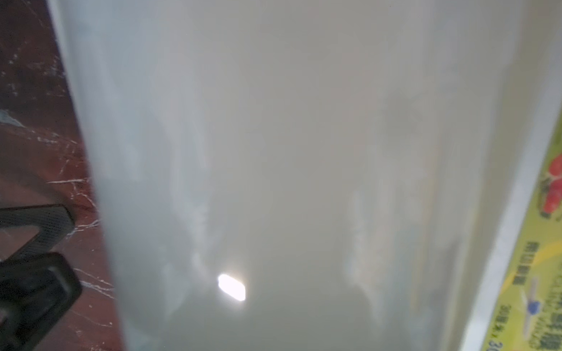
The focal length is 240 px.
Prompt: What's the range from the camera to pixel (93,267)? No need to be exact. Tell me briefly.
Response: 156 mm or so.

Prompt: Tell me if pixel (40,236) is farther away than pixel (550,199).
Response: yep

Prompt: Taking 310 mm as the threshold, is pixel (91,156) beyond it from the camera?
Response: nope

Prompt: Compute the depth of pixel (87,251) in camera coordinates. No need to be exact. Tell me briefly.
Response: 152 mm from the camera.

Prompt: Along the viewing direction, how far away is pixel (505,258)? No need to be exact. Tell me briefly.
Response: Approximately 87 mm.

Prompt: Find the depth of pixel (36,341). No need to be exact. Tell me briefly.
Response: About 66 mm from the camera.

